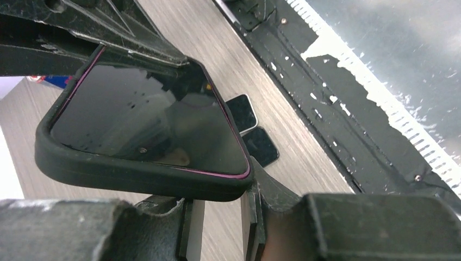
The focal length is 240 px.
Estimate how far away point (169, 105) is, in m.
0.115
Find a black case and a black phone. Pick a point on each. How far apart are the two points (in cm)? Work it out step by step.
Black case: pixel (75, 168), depth ≈ 6.6 cm
Black phone: pixel (138, 134), depth ≈ 8.7 cm
Difference in the image plane ≈ 1.4 cm
Depth difference = 8.7 - 6.6 = 2.1 cm
Distance = √(difference in the image plane² + depth difference²) = √(1.4² + 2.1²) = 2.5 cm
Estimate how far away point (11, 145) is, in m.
0.675
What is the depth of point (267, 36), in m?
0.461
